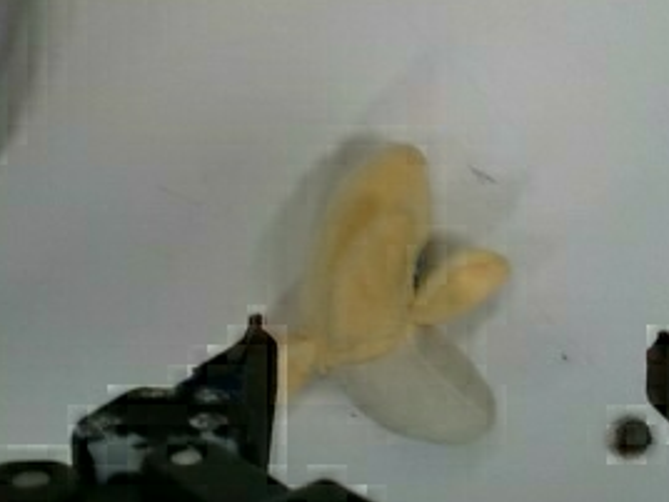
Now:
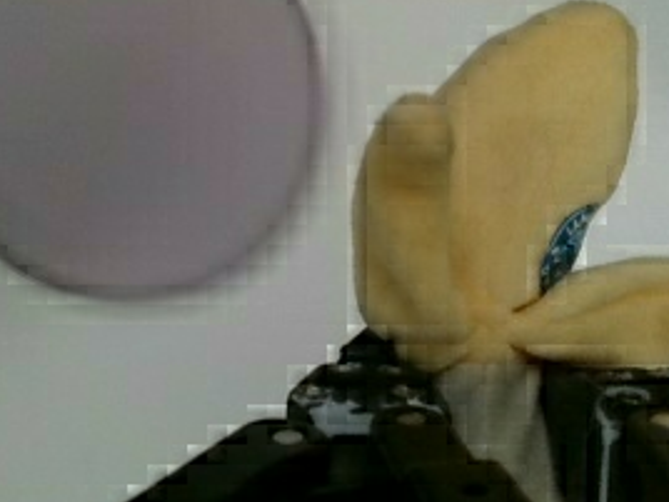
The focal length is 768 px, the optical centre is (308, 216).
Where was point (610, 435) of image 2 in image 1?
on the gripper
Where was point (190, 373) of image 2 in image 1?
out of view
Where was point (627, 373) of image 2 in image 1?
on the gripper
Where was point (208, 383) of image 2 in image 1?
out of view
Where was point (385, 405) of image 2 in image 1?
on the gripper
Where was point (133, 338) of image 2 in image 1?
out of view
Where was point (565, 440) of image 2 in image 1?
on the gripper
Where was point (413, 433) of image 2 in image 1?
on the gripper
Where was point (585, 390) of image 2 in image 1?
on the gripper
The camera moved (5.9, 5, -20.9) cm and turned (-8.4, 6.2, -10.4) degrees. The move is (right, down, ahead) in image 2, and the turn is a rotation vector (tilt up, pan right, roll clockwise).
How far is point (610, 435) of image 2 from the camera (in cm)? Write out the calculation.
In image 1: it moves with the camera, so can't triangulate
Estimated depth ~ 12.4 cm
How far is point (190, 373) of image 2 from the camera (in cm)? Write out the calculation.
In image 1: out of view, so can't triangulate
Estimated depth ~ 46.1 cm
